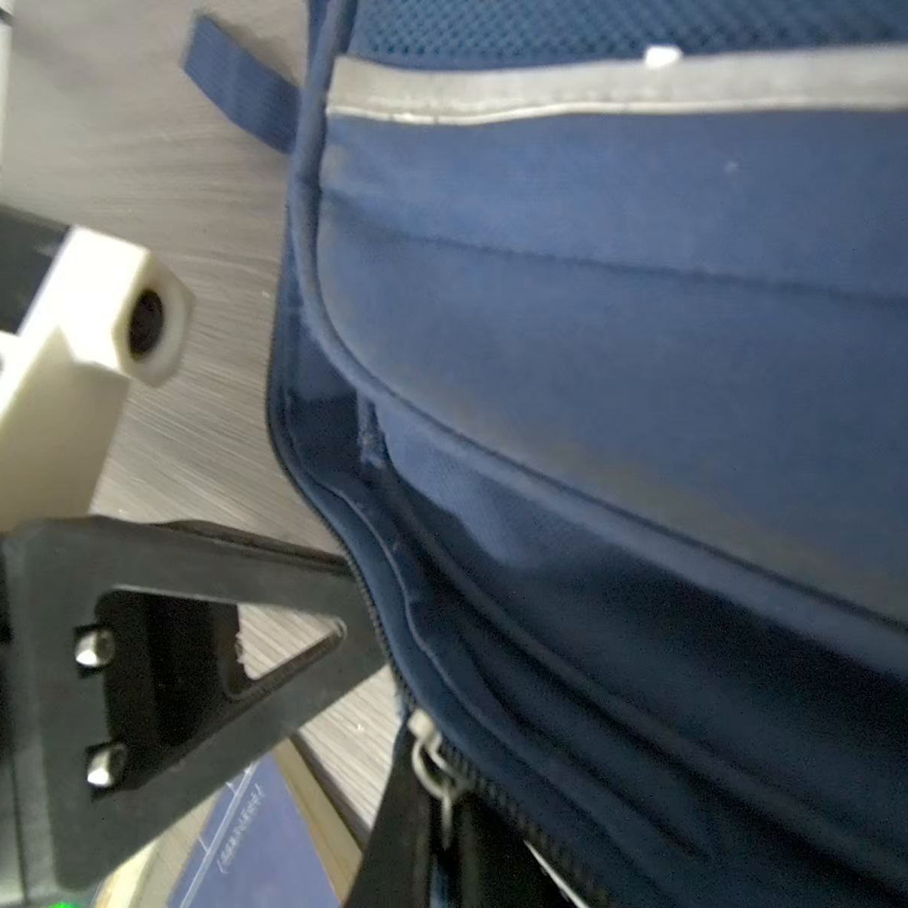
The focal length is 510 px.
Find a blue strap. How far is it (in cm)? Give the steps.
Location: (247, 89)
Edge pixels: (222, 110), (261, 62)
Apparent size = √((261 - 222)² + (110 - 62)²) = 62 px
True size ≈ 2.8 cm
Distance from the camera = focal length × true size / apparent size = 510 × 2.8 / 62 = 23.0 cm
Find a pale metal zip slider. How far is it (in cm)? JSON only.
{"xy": [439, 780], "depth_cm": 7.6}
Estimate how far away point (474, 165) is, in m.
0.067
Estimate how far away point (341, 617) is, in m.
0.122
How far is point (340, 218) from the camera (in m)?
0.084
